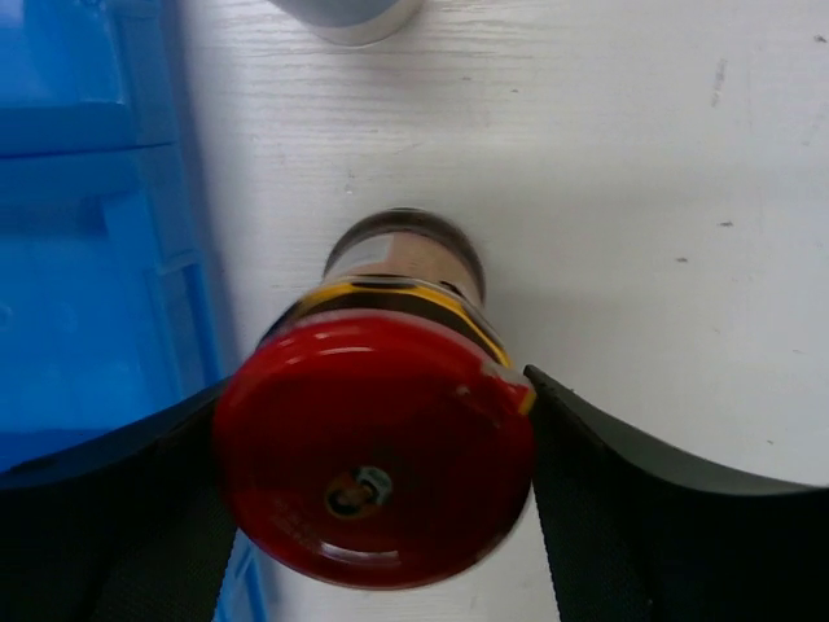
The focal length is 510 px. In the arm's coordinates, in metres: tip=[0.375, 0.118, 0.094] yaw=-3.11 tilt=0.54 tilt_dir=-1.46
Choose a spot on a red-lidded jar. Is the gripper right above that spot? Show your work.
Red-lidded jar: pixel (376, 454)
Going straight down, the gripper lands at: (393, 375)
Offset right in the image ≈ 0.001 m
Offset up in the image ≈ 0.007 m (measured parallel to the ground, though from here the point appears below the landing spot)
Image right, in the arm's axes = (cos(yaw), sin(yaw)) = (cos(-3.11), sin(-3.11)) = (-1.000, -0.032)
Image up, in the arm's axes = (-sin(yaw), cos(yaw)) = (0.032, -1.000)
Move = offset right × image right + offset up × image up = 0.001 × (-1.000, -0.032) + 0.007 × (0.032, -1.000) = (-0.001, -0.007) m
Target = tip + move = (0.375, 0.118) + (-0.001, -0.007) = (0.374, 0.111) m
Distance to move = √((-0.001)² + (-0.007)²) = 0.007 m
Lined up (within 0.02 m)? 0.007 < 0.02, so yes
